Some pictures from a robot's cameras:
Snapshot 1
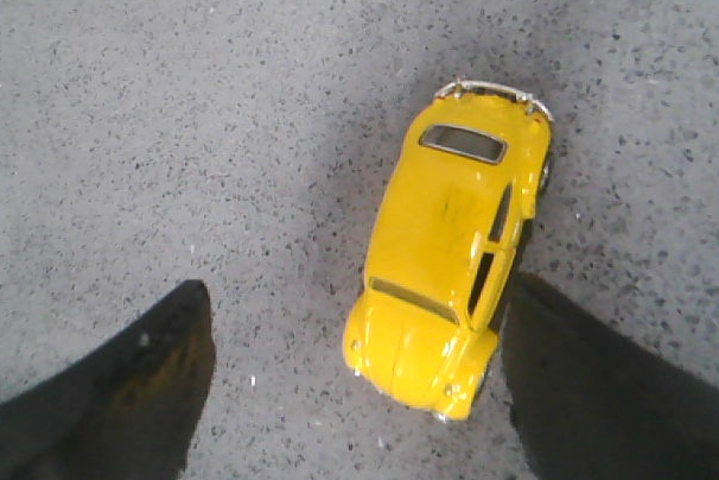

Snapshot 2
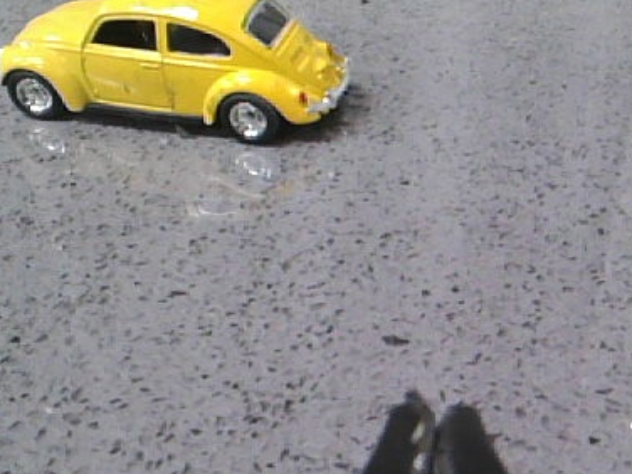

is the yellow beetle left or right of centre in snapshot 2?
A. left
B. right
A
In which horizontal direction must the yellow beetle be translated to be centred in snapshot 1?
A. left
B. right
A
